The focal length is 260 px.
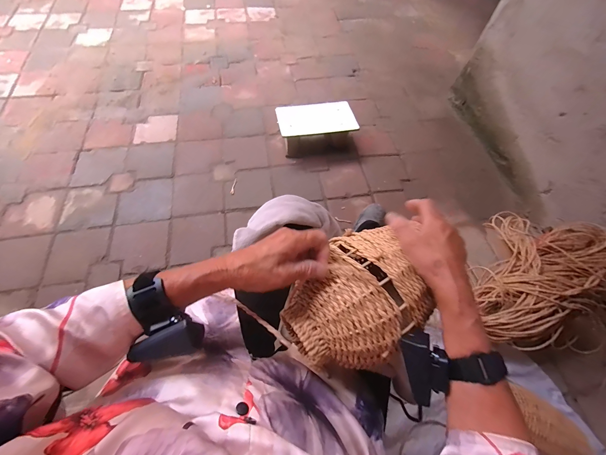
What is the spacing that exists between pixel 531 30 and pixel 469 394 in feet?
4.615

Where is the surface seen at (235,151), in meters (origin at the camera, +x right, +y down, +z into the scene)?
(-0.309, -0.345, 1.196)

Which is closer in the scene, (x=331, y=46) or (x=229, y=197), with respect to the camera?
(x=229, y=197)

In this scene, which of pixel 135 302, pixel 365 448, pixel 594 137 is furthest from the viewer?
pixel 594 137

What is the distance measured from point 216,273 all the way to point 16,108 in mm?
1749

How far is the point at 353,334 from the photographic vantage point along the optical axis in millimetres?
302

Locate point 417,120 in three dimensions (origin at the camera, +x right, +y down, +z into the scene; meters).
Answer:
(0.612, -0.568, 1.397)

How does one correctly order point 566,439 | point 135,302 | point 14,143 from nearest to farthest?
point 135,302, point 566,439, point 14,143

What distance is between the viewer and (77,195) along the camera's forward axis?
1036 mm

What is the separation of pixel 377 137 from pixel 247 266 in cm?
121.5

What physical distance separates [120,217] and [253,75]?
1057 mm

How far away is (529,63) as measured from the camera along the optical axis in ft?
3.443

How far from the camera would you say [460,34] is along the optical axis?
191.0 cm

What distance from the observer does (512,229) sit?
87.9 cm

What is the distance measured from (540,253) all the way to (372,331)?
0.822 metres

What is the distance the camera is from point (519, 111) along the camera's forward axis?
1121mm

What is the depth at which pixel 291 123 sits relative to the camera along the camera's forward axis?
1.146 m

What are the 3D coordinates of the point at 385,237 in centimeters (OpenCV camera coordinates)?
(11.8, 1.4, 37.4)

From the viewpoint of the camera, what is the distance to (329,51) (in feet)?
5.426

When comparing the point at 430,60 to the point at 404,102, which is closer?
the point at 404,102

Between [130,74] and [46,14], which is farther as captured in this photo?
[46,14]

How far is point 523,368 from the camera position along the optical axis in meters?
0.862

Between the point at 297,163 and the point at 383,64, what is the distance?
1.016m
